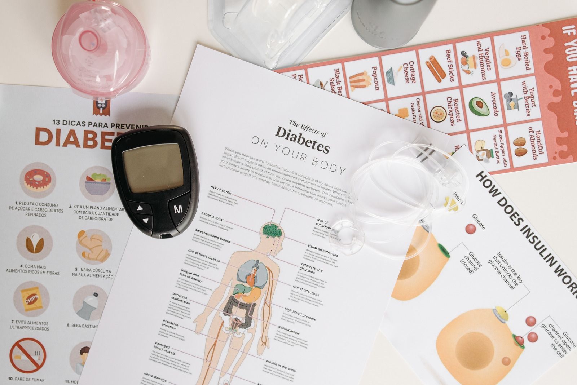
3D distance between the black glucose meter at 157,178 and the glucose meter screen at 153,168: 1 cm
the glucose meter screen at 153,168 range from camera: 39 cm
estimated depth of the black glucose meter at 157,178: 39 cm
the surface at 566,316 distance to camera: 42 cm
